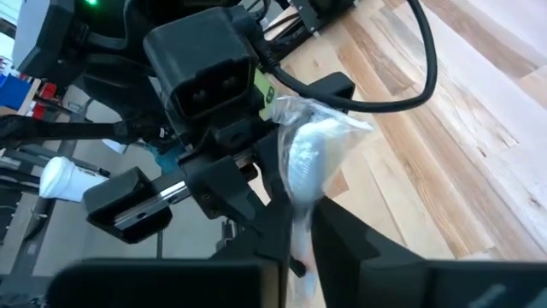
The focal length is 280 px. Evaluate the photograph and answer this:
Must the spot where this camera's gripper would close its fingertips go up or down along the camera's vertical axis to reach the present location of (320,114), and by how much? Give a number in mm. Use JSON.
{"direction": "up", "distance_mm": 32}

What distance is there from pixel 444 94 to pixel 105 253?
3.036 metres

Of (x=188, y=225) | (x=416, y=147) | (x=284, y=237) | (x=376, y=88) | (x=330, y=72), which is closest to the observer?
(x=284, y=237)

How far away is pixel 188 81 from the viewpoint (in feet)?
0.415

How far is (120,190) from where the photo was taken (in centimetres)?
14.9

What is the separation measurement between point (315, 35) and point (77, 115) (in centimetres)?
418.9

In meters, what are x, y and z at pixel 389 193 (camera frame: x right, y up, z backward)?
(0.172, -0.057, -0.412)

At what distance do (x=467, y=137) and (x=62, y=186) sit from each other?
3.186 metres

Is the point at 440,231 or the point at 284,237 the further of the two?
the point at 440,231

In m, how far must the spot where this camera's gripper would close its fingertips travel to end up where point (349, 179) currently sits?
0.371

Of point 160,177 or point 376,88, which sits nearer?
point 160,177

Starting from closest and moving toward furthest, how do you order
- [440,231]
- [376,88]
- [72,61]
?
[72,61]
[440,231]
[376,88]

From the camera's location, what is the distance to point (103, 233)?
278.1cm

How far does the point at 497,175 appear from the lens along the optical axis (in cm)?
34.1

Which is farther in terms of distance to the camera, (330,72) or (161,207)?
(330,72)

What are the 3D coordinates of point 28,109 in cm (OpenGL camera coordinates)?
(-256.4, 48.5, -288.1)

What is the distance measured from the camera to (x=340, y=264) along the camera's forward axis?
0.231 ft

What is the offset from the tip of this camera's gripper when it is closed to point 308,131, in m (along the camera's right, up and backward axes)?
(0.000, 0.026, 0.026)

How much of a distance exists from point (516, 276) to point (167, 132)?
2.980 feet

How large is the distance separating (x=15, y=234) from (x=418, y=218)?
3.695 metres

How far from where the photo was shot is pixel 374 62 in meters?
0.526

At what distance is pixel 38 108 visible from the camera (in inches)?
143.78

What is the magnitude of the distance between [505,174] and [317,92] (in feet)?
1.021

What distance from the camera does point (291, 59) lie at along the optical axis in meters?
0.686

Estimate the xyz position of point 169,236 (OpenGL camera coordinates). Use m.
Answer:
(-0.820, -0.639, -2.183)

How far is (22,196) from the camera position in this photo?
9.541 ft

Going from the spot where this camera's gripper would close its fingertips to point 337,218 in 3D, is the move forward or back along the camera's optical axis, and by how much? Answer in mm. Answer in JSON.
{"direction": "back", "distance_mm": 30}
